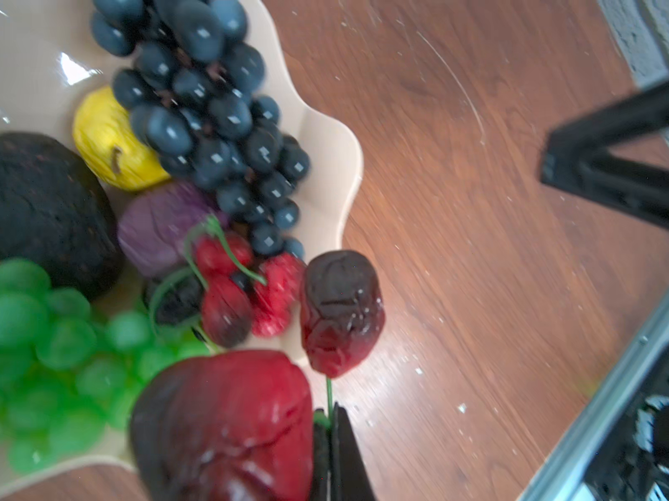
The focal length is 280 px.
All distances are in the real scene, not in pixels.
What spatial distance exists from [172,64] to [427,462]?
1.029ft

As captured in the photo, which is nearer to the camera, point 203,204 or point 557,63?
point 203,204

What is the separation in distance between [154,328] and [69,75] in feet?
0.483

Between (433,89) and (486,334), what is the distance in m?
0.226

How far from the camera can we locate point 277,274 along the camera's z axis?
0.149 m

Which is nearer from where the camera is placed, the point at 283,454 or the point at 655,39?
the point at 283,454

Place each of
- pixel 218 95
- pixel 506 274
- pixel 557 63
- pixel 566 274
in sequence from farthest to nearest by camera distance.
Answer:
pixel 557 63 → pixel 566 274 → pixel 506 274 → pixel 218 95

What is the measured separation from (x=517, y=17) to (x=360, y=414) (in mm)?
418

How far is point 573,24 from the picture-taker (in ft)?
1.146

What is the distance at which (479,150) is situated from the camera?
0.287 m

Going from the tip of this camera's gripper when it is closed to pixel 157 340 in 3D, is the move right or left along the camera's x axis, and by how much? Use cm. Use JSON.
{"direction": "left", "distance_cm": 8.5}

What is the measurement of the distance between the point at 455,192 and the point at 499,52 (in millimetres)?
160

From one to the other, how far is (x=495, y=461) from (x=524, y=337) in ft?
0.375

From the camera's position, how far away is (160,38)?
0.425ft

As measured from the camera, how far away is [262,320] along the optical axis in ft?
0.492

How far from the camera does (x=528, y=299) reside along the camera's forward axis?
29.0cm

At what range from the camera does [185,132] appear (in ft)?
0.393

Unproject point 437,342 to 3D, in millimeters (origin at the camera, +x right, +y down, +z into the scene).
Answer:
(93, 79, 253)

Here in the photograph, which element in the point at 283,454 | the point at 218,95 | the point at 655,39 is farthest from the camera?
the point at 655,39

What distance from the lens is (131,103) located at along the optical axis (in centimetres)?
13.5

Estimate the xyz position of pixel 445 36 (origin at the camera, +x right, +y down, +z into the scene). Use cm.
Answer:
(11.0, -19.8, 28.6)

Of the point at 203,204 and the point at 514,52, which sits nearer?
the point at 203,204

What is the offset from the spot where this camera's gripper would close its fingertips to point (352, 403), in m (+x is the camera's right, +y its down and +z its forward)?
(0.016, 0.062, 0.132)

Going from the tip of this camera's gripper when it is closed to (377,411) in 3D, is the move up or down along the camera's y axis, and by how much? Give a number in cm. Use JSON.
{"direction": "down", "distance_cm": 7.1}

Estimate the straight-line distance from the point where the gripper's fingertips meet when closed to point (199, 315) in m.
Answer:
0.085

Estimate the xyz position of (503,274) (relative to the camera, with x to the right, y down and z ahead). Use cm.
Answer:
(16.8, 2.3, 28.3)

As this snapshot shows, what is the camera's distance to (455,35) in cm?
29.1
